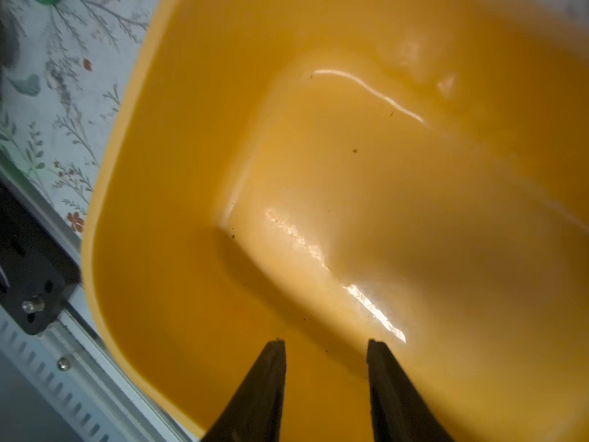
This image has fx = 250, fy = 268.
In the tool frame, the up-or-down offset from the tool line to the shallow yellow plastic storage box at 405,172 is 5.0 centimeters up.
The shallow yellow plastic storage box at 405,172 appears at a camera distance of 12.6 centimeters.
Lining my fingers up with the shallow yellow plastic storage box at 405,172 takes a sideways move of 4.0 centimeters right.
